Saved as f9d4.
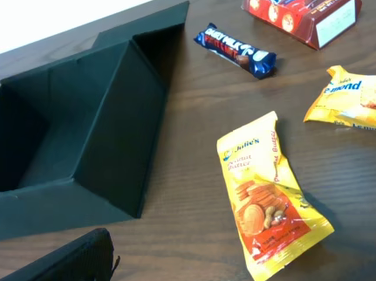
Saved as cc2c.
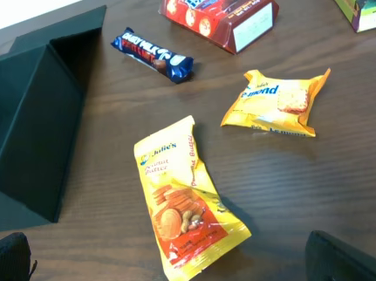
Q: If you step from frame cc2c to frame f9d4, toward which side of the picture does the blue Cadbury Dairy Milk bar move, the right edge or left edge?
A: right edge
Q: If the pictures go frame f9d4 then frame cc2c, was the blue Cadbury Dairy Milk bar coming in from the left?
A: no
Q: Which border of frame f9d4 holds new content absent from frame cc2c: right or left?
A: left
